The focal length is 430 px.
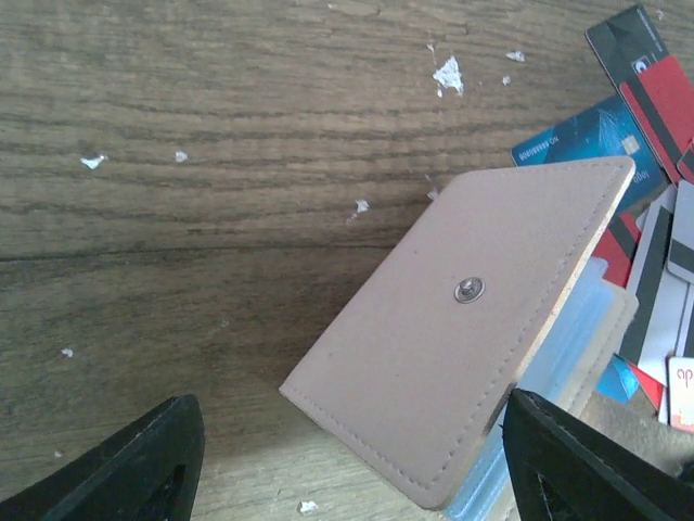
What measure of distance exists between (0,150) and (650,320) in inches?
10.74

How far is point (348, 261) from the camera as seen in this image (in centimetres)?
16.2

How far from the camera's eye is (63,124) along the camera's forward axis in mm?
139

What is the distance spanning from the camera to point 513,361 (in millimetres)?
93

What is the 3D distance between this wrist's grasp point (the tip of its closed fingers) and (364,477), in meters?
0.070

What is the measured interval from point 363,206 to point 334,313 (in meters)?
0.043

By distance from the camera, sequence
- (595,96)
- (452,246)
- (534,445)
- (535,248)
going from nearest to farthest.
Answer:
(534,445), (535,248), (452,246), (595,96)

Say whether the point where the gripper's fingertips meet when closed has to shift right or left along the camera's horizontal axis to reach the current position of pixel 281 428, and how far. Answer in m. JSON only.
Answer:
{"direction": "left", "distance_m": 0.025}

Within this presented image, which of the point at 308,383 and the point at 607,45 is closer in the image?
the point at 308,383

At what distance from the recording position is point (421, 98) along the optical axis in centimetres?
18.5

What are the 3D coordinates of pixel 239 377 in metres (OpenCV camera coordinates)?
(-0.038, 0.038, 0.144)

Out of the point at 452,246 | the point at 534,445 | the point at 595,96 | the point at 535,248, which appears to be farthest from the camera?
the point at 595,96

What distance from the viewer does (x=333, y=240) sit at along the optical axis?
162 mm

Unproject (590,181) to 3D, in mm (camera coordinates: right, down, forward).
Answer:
(68, -23, 119)

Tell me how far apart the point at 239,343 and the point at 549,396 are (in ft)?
0.334

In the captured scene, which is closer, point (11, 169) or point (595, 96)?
point (11, 169)

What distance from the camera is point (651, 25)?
0.794ft

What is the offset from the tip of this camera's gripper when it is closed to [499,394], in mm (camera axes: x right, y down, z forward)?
(31, -7, -6)

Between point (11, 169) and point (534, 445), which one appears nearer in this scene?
point (534, 445)

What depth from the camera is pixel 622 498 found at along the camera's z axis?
55mm

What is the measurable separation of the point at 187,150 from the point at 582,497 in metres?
0.148

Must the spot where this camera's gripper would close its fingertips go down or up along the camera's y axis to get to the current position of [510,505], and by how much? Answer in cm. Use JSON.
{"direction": "down", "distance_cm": 3.6}

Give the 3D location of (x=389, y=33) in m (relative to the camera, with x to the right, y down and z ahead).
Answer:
(0.017, -0.101, 0.185)

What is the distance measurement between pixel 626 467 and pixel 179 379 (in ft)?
0.404

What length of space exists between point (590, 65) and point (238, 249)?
0.677 feet

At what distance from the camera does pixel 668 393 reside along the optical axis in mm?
201

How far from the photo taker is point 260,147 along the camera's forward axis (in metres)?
0.159
